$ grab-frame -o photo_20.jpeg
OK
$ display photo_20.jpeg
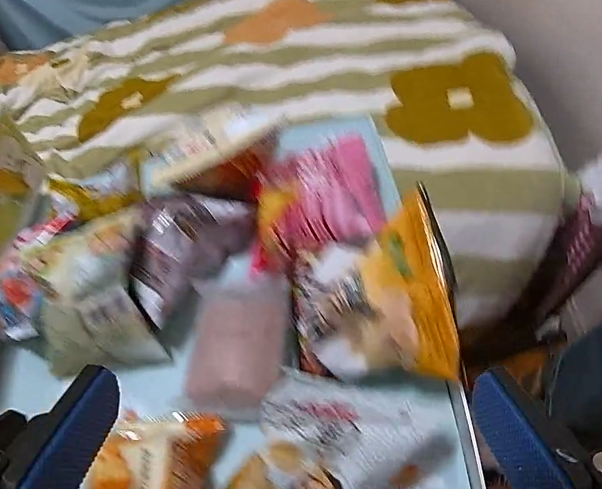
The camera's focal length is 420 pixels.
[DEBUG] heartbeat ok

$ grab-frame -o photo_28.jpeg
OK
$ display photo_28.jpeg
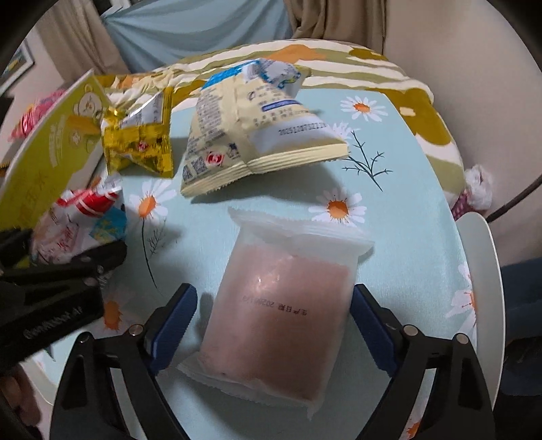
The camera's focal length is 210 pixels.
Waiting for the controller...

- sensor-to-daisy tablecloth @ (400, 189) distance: 0.135 m.
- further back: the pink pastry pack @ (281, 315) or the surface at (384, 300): The surface at (384, 300).
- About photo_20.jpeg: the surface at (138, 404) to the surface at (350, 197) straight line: 0.218 m.
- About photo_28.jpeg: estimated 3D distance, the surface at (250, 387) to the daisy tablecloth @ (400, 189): 0.161 m.
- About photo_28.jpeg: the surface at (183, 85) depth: 0.638 m.
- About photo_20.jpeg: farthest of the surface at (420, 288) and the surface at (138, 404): The surface at (138, 404).
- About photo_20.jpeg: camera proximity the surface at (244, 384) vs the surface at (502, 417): The surface at (502, 417).
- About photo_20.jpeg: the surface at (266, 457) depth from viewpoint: 0.185 m.
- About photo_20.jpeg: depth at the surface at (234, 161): 0.320 m.
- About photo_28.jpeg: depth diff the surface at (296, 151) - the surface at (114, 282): -0.030 m.
